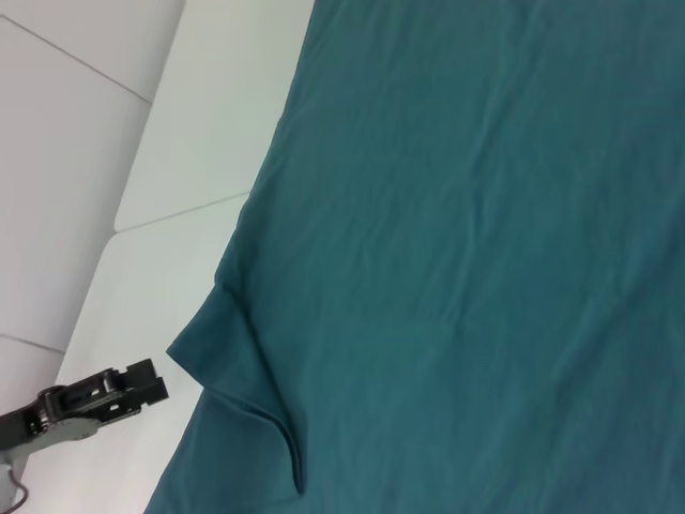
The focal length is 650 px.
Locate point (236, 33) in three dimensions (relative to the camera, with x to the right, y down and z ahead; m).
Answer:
(-0.146, -0.291, 0.843)

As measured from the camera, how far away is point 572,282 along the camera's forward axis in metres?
0.346

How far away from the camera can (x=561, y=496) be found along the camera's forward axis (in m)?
0.307

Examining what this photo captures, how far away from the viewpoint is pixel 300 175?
58.8cm

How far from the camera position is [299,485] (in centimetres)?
43.4

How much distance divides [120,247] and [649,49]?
0.669 metres

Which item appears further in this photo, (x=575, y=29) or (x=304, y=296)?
(x=304, y=296)

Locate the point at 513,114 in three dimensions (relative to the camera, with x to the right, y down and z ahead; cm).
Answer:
(10.8, -9.5, 42.7)

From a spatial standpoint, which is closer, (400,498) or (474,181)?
(400,498)

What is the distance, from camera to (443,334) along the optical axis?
1.296ft

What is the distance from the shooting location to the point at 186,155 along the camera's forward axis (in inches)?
31.72

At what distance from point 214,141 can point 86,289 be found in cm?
29.7

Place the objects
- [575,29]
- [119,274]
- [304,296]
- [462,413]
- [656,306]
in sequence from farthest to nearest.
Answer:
[119,274], [304,296], [575,29], [462,413], [656,306]

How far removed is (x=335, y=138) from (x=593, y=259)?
28.9 centimetres

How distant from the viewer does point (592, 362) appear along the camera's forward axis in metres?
0.320

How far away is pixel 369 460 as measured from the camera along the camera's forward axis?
0.401 meters

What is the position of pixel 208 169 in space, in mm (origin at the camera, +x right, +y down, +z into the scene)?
(-161, -102, 745)

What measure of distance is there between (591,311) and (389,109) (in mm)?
264

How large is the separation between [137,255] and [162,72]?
0.372 metres

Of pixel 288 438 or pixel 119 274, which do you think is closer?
pixel 288 438

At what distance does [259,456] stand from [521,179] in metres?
0.267

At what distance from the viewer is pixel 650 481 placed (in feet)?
0.925

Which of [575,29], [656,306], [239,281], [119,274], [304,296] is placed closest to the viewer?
[656,306]
